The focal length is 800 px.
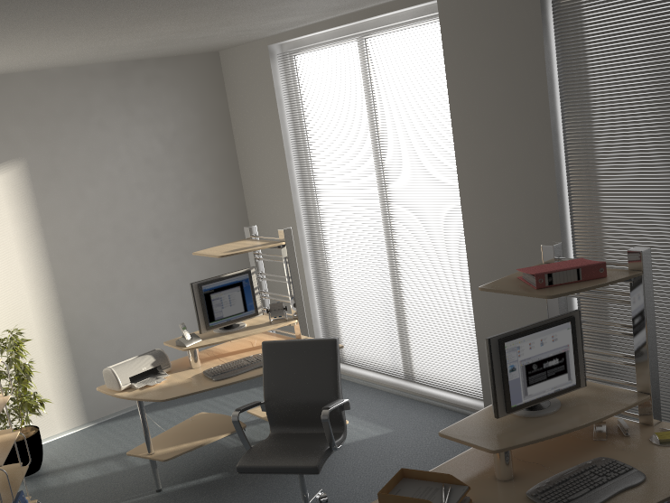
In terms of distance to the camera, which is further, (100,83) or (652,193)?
(100,83)

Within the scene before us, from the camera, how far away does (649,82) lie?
14.2 feet

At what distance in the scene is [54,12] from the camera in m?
3.69

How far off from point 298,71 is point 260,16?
1.71 m

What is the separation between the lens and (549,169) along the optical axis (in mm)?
4869

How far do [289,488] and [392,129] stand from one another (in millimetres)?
2669

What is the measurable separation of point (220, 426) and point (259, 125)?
284 centimetres

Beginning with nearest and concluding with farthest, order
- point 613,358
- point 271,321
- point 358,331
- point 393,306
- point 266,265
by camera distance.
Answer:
point 613,358, point 271,321, point 393,306, point 358,331, point 266,265

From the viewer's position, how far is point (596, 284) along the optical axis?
3.45m

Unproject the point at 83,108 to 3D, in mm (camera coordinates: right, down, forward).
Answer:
(-2097, -1188, 6697)

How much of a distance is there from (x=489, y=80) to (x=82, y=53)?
2859 millimetres

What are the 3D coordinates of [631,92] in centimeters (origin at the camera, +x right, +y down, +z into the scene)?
(162, -86, 442)

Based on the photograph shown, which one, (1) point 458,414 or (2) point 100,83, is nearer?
(1) point 458,414

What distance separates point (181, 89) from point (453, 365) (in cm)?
346

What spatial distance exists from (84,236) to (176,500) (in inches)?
101

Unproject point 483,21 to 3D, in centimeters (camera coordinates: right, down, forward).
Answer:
(92, -142, 501)

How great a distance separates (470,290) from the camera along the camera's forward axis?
221 inches

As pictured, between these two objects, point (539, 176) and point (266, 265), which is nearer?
point (539, 176)

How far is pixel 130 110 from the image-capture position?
6953mm

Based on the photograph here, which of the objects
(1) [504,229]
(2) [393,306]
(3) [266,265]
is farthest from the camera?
(3) [266,265]

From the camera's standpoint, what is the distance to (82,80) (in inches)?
263

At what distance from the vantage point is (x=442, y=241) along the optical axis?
19.2ft

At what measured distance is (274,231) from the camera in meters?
7.43
